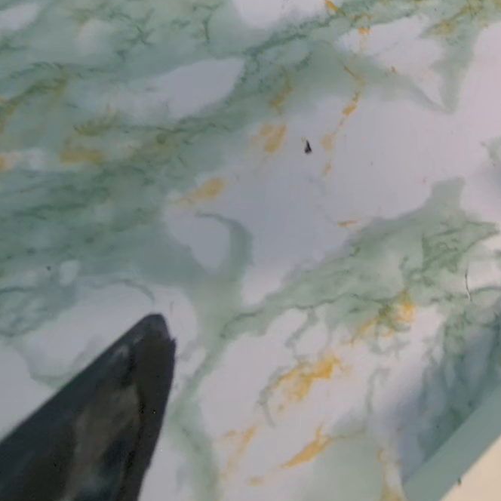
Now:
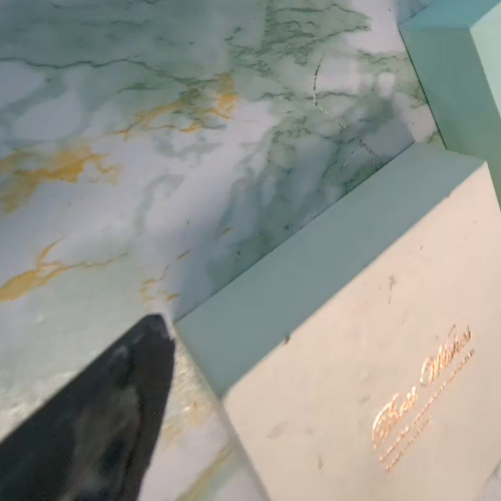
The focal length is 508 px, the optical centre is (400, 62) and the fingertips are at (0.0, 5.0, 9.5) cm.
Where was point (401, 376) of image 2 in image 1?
out of view
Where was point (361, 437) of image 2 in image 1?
out of view
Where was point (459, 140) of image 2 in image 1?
out of view
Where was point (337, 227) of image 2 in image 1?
[500, 399]
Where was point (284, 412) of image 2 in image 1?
out of view
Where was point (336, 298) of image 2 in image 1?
[490, 450]
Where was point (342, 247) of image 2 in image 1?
out of view
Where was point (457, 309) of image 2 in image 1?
out of view
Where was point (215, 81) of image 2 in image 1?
[398, 297]
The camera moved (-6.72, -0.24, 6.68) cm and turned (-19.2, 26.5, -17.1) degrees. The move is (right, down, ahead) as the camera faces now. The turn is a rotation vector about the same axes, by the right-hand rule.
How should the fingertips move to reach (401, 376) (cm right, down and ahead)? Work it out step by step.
In image 1: out of view, so can't triangulate
Depth ~ 14.4 cm
Right of the camera ~ 0.0 cm
Down from the camera ~ 8.4 cm
Offset = (right, down, depth) - fingertips = (0.0, 8.4, 14.4) - (0.0, 5.0, 9.5) = (0.0, 3.4, 4.9) cm
Would the fingertips close on that exact spot? no
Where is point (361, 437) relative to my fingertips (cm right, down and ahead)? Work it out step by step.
In image 1: out of view, so can't triangulate
Depth ~ 13.6 cm
Right of the camera ~ -1.0 cm
Down from the camera ~ 9.4 cm
Offset = (right, down, depth) - fingertips = (-1.0, 9.4, 13.6) - (0.0, 5.0, 9.5) = (-1.0, 4.4, 4.1) cm
Would the fingertips close on that exact spot? no
